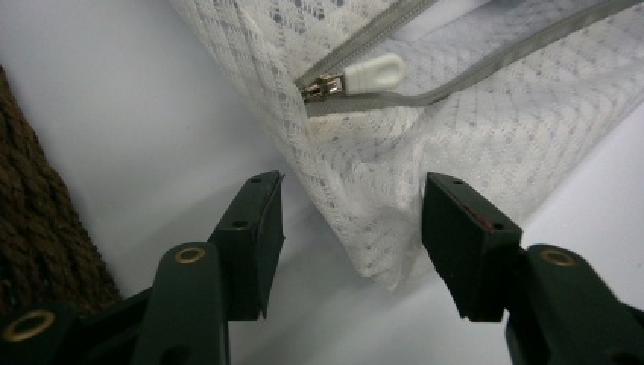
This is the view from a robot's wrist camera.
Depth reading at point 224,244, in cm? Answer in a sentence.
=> Looking through the camera, point 224,244 is about 7.1 cm away.
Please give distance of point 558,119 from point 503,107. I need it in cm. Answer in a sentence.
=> The estimated distance from point 503,107 to point 558,119 is 1.9 cm.
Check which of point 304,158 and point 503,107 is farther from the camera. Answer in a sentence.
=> Between point 304,158 and point 503,107, the more distant from the lens is point 503,107.
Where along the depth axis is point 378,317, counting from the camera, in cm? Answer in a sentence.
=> The camera is separated from point 378,317 by 12.1 cm.
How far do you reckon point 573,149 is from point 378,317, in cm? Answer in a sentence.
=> From point 573,149 to point 378,317 it is 9.7 cm.
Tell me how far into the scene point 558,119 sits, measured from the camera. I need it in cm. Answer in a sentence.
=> Point 558,119 sits 11.7 cm from the camera.
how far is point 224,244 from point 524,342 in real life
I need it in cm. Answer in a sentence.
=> The distance separating point 524,342 and point 224,244 is roughly 6.3 cm.
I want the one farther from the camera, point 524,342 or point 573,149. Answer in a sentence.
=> In terms of distance to the camera, between point 524,342 and point 573,149 the larger belongs to point 573,149.
